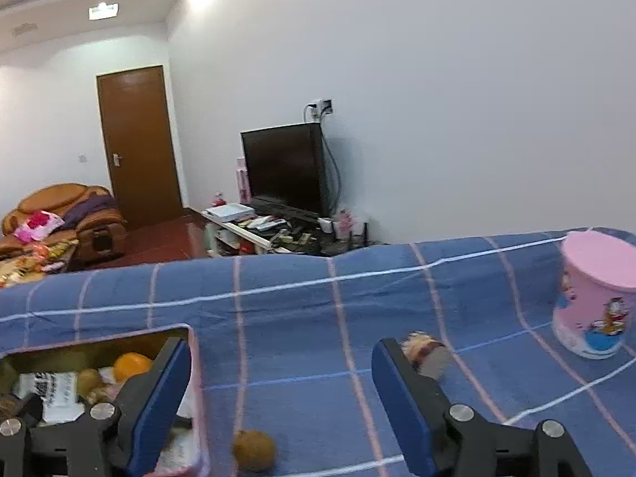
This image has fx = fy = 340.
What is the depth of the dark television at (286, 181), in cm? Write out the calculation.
Physical size ~ 45.7 cm
Endpoints: (280, 126), (290, 212)
Size in the image = sqrt((290 - 280)**2 + (212 - 126)**2) = 87 px
Distance from the camera = focal length * physical size / size in the image = 340 * 45.7 / 87 = 178.6 cm
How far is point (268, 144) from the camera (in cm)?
179.8
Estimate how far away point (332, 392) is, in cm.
23.9
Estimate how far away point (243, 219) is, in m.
2.046
